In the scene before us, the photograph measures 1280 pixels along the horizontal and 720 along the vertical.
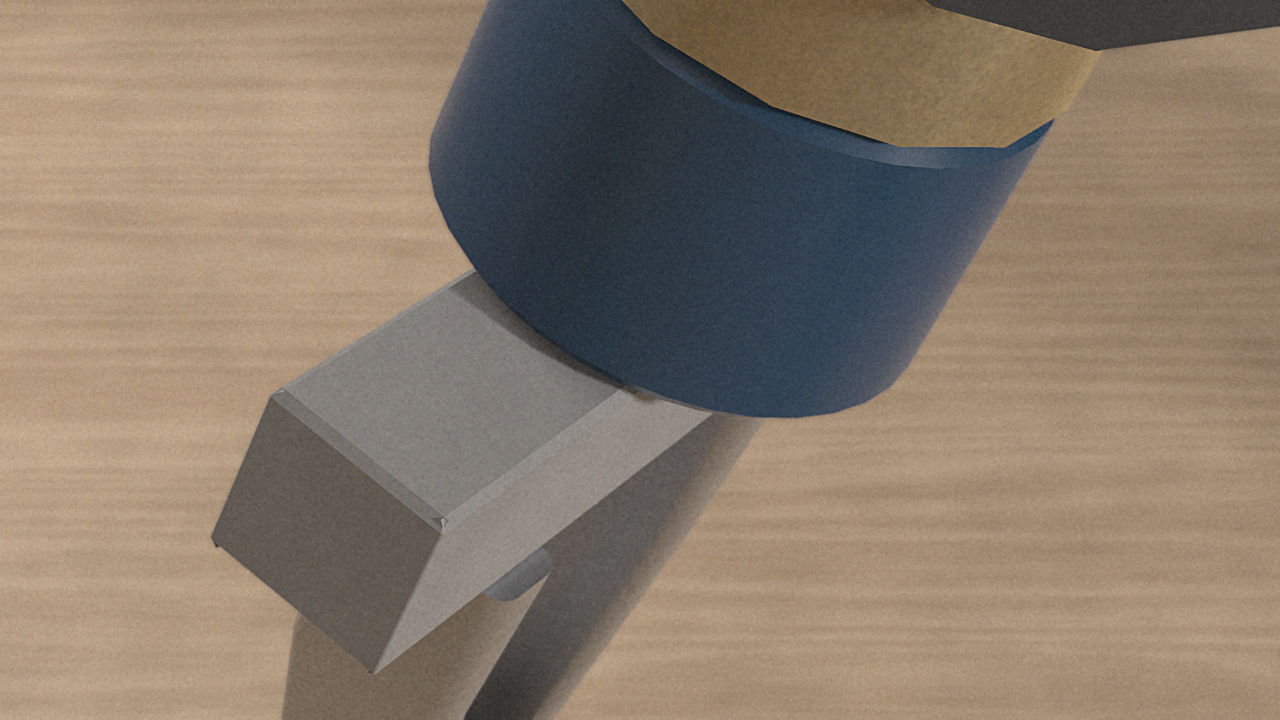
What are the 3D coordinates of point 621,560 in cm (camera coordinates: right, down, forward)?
(-0.3, 2.9, 44.3)

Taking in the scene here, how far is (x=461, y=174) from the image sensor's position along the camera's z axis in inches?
14.37

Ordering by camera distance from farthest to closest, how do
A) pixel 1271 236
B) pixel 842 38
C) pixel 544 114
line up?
pixel 1271 236, pixel 544 114, pixel 842 38

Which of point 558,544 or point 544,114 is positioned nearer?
point 544,114

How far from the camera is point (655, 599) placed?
0.632m

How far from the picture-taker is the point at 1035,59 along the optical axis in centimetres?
33.6

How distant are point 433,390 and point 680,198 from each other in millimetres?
36

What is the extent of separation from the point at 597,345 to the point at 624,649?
272 mm

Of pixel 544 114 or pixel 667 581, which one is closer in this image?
pixel 544 114

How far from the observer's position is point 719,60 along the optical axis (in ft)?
1.092

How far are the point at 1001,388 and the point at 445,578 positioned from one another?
34.4 centimetres

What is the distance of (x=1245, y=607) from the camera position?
0.628 meters

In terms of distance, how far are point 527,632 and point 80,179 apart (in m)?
0.314

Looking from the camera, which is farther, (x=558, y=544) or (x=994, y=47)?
(x=558, y=544)

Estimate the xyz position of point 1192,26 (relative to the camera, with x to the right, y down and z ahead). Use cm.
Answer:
(5.7, -3.4, 31.4)

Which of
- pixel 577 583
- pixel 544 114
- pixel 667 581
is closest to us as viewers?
pixel 544 114

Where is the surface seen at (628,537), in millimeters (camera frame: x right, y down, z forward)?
(-2, 26, 442)

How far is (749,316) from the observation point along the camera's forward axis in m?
0.352

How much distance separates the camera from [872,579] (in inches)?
25.00

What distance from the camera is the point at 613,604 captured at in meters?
0.445

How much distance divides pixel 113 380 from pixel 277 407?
1.150 ft

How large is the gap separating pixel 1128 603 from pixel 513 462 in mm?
308

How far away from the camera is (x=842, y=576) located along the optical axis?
63.6 cm
